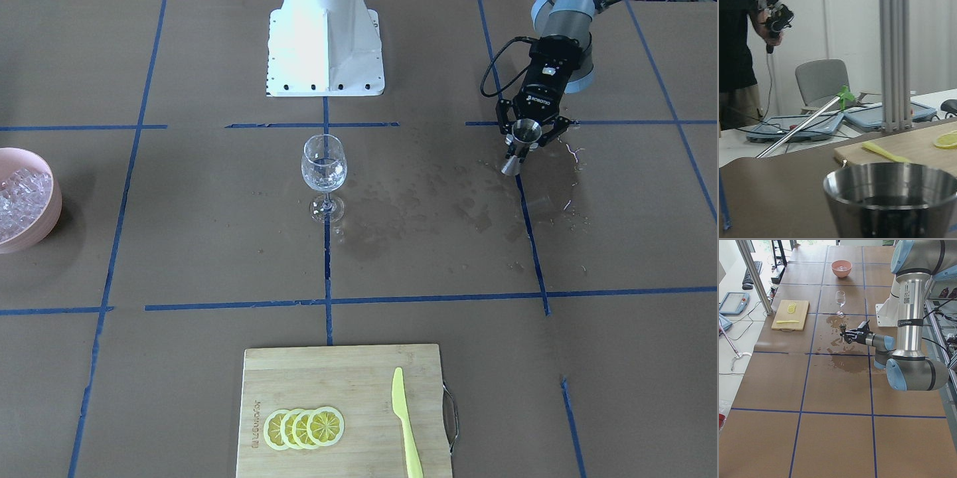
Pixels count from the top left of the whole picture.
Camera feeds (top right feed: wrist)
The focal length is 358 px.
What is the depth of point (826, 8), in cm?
265.0
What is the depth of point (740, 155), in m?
1.066
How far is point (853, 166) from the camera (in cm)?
20.4
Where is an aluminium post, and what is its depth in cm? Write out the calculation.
Position in the image: (895, 26)
Endpoints: (880, 34), (908, 33)
Size in pixels = sqrt((908 - 880)**2 + (34 - 33)**2) = 28 px
Physical size ~ 6.1 cm
Distance from the camera = focal length * physical size / size in pixels = 358 * 6.1 / 28 = 78.0 cm
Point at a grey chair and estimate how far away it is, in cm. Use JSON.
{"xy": [819, 80], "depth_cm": 238.1}
